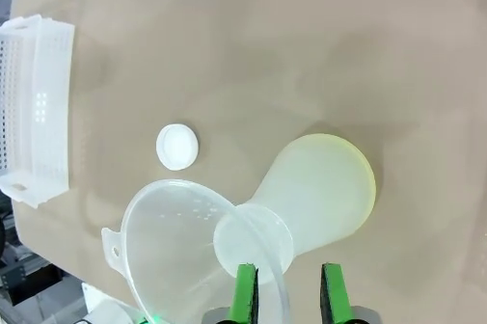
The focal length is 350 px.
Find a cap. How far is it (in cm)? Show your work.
Location: (177, 142)
Opposite edges: (177, 123), (177, 170)
Size in the image = 170 - 123 = 47 px
Real size ≈ 5.5 cm
Distance from the camera = focal length · real size / size in the image = 350 · 5.5 / 47 = 41.0 cm
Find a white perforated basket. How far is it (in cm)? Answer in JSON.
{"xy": [25, 89], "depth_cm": 50.0}
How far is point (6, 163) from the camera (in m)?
0.529
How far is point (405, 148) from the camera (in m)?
0.307
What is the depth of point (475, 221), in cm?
29.6
